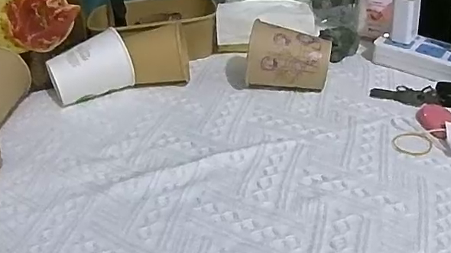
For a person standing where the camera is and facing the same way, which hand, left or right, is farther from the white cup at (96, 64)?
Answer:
Right.
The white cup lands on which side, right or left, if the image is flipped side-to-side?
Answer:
Right.
